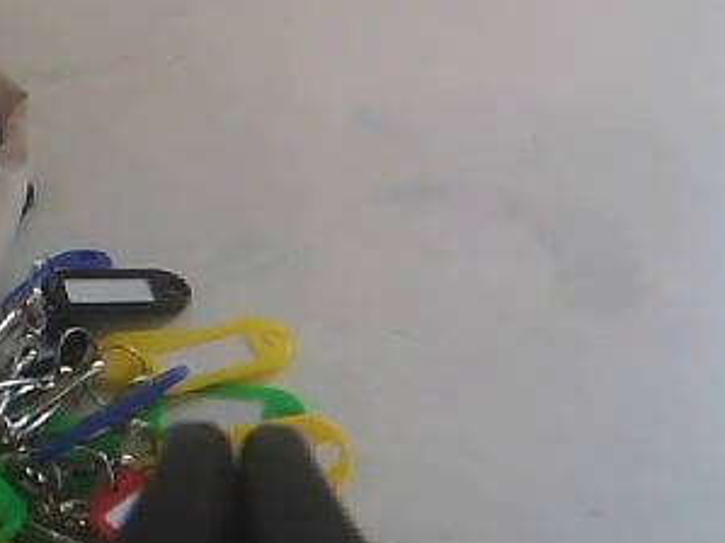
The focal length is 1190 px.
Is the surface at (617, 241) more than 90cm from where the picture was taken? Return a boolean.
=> False
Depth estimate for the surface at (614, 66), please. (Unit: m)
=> Around 0.493m
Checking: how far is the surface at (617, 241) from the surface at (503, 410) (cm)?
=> Around 8.9cm
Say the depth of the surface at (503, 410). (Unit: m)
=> Around 0.348m
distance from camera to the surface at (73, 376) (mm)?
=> Around 338mm
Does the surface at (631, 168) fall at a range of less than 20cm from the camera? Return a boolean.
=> False
